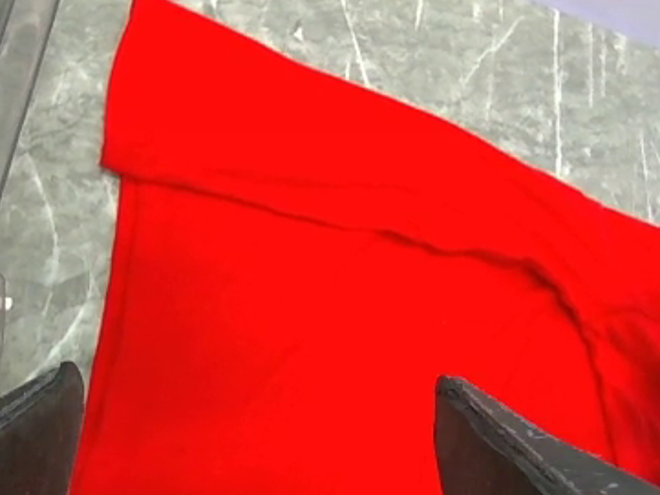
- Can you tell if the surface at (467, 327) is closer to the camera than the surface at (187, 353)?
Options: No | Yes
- No
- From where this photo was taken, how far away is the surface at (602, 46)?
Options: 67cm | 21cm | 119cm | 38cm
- 67cm
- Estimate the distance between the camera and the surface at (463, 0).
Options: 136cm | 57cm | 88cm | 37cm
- 57cm
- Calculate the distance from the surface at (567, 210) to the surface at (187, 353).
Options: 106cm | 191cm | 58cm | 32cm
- 32cm
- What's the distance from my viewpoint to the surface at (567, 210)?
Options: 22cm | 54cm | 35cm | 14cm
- 54cm
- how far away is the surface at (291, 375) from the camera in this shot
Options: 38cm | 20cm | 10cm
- 38cm
